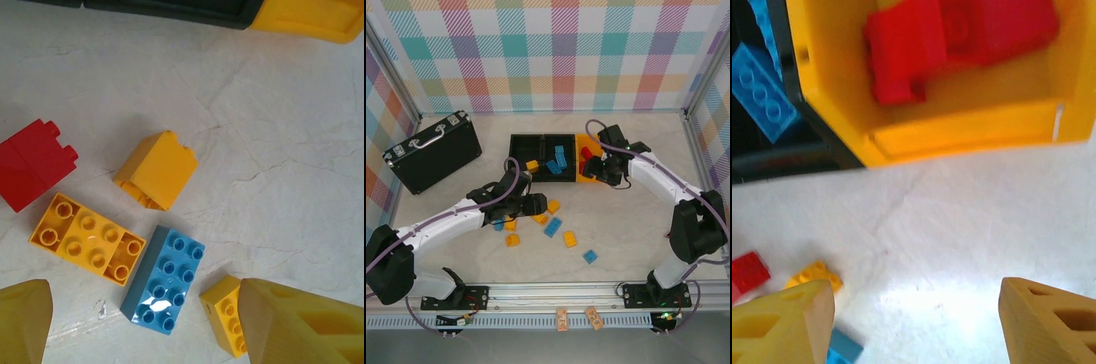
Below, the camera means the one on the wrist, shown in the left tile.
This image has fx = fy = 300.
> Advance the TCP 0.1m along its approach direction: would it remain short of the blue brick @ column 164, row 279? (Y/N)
N
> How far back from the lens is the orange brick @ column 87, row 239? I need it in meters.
0.171
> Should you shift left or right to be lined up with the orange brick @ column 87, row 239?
left
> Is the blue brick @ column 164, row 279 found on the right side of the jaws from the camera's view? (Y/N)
Y
